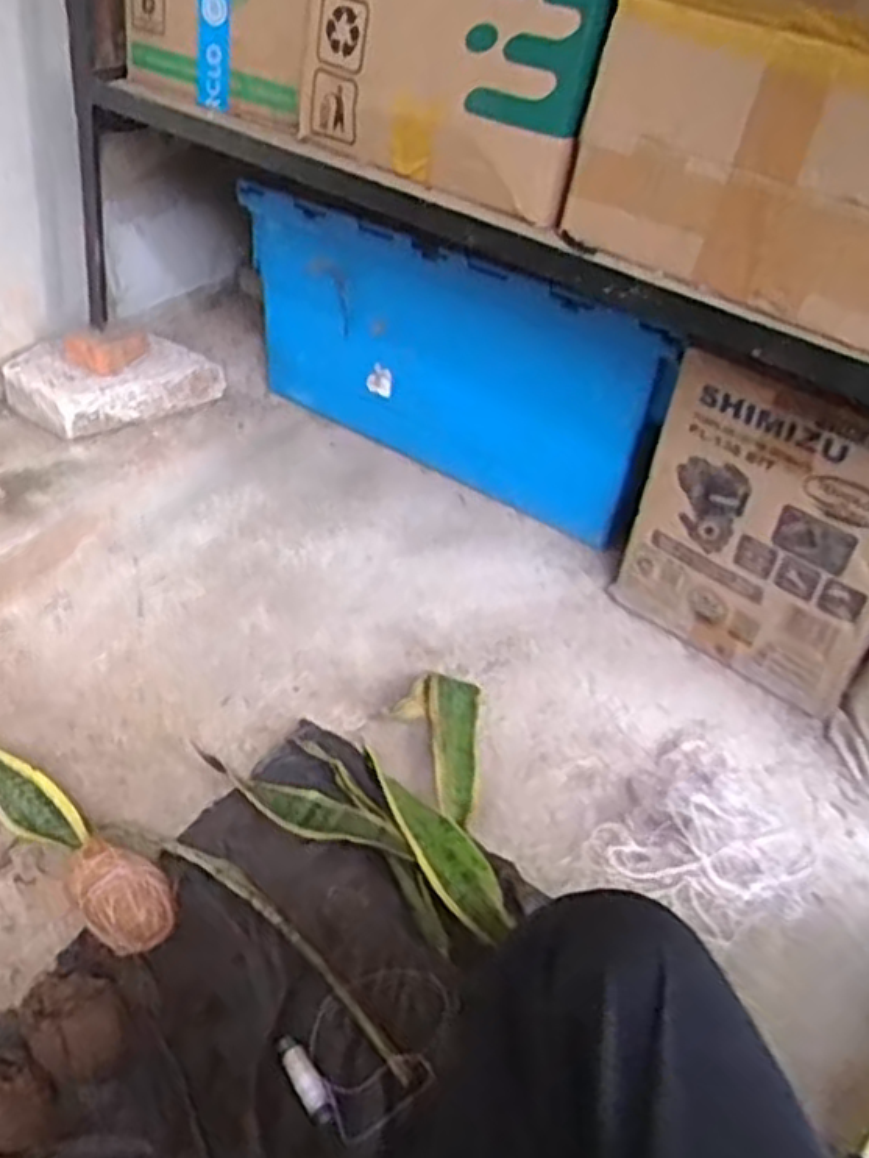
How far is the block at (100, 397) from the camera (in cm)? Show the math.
Endpoints: (7, 404), (218, 365)
True size ≈ 29.9 cm
Size in pixels = √((218 - 7)² + (404 - 365)²) = 215 px
Focal length ≈ 960 px
Depth = focal length × true size / size in pixels = 960 × 29.9 / 215 = 133.5 cm
